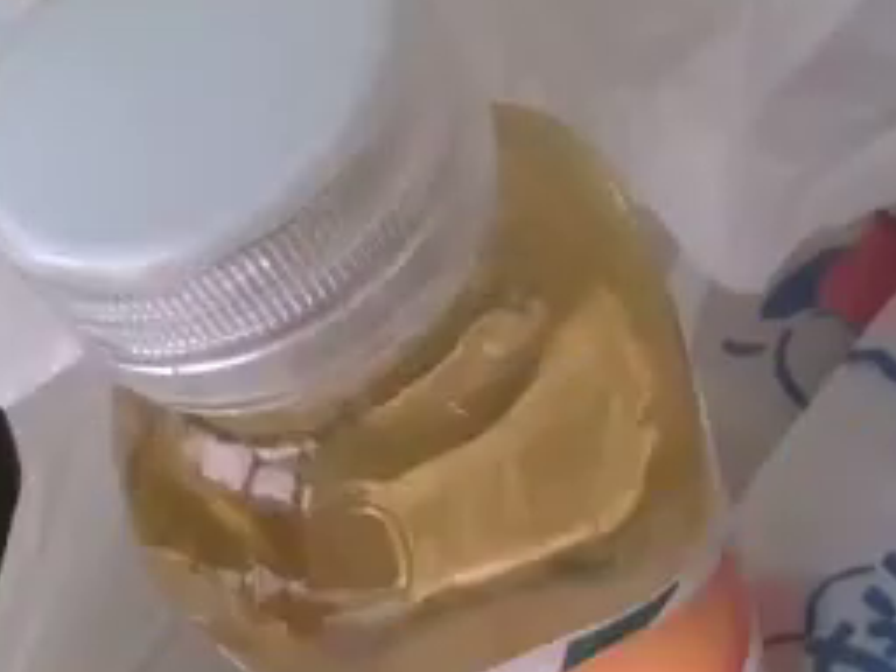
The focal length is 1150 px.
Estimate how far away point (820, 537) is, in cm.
22.1
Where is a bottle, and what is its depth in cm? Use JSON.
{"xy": [337, 246], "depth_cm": 7.4}
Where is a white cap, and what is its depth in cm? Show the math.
Pixel: (236, 138)
Opposite edges: (36, 282), (436, 36)
Size in the image = sqrt((436 - 36)^2 + (282 - 36)^2) = 470 px
True size: about 3.3 cm
Distance = focal length * true size / size in the image = 1150 * 3.3 / 470 = 8.1 cm
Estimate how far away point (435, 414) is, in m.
0.091
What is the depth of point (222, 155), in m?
0.075
